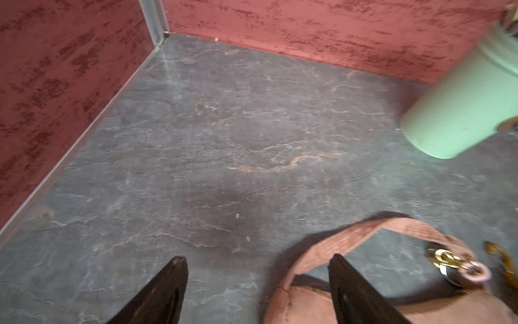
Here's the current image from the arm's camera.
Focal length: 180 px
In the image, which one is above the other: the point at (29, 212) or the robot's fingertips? The point at (29, 212)
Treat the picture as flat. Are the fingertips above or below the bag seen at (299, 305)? Above
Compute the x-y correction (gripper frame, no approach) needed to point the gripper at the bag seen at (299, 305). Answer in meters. 0.041 m right / 0.108 m down
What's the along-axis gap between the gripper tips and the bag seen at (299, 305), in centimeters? Approximately 3.5 cm
